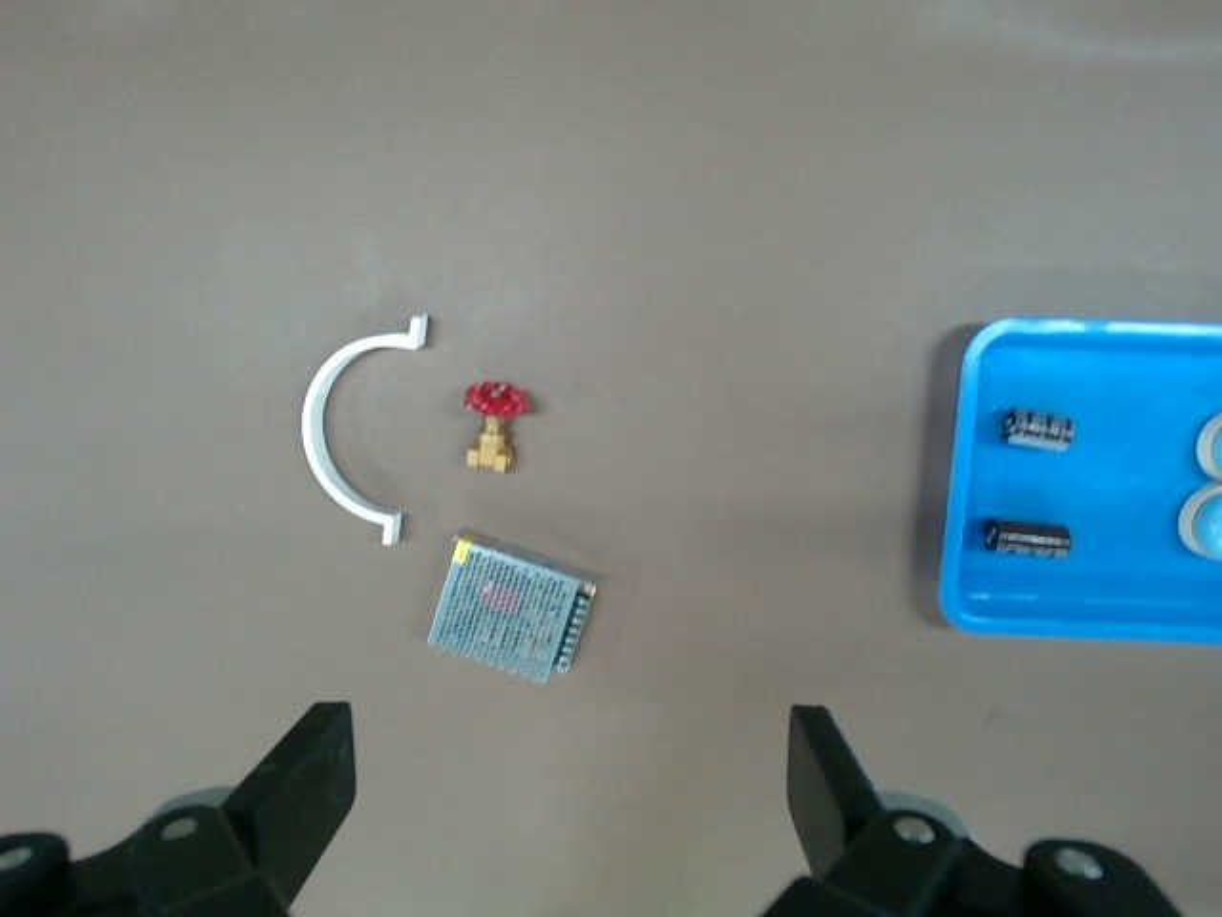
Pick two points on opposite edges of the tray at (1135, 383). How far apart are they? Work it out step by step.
Physical size ≈ 26.3 cm
Opposite edges: (1079, 636), (1090, 321)
Apparent size = sqrt((1090 - 1079)^2 + (636 - 321)^2) = 315 px
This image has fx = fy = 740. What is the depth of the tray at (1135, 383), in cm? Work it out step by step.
Distance from the camera = focal length * physical size / apparent size = 740 * 26.3 / 315 = 61.8 cm
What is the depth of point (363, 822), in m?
0.718
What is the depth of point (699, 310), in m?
0.628
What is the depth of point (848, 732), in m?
0.678
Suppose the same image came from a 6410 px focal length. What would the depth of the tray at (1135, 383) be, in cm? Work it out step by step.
Distance from the camera = focal length * physical size / apparent size = 6410 * 26.3 / 315 = 535.2 cm
